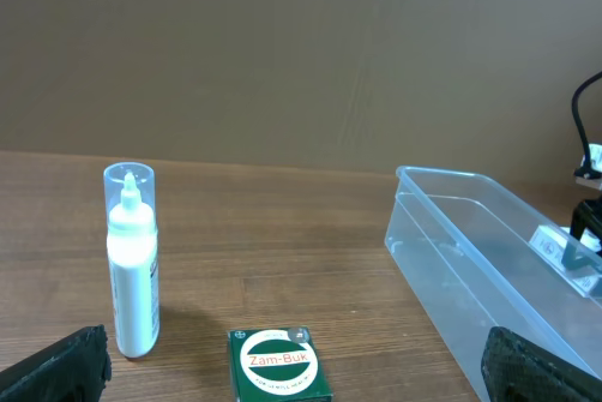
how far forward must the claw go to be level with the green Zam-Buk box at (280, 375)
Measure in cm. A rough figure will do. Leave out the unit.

12

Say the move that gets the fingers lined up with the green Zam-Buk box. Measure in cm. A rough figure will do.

left 1, then down 15

